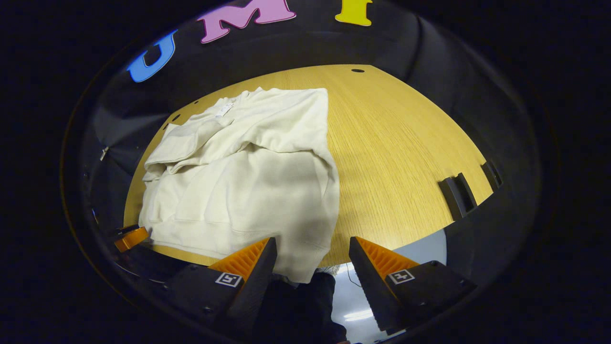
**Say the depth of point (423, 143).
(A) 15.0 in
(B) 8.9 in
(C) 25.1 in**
B

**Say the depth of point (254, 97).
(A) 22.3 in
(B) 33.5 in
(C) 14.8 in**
C

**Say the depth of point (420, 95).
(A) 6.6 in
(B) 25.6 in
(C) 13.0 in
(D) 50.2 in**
C

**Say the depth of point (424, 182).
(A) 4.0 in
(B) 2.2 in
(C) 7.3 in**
C

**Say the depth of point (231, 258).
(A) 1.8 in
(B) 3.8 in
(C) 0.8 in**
B

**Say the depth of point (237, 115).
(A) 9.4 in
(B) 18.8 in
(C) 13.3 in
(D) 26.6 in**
C

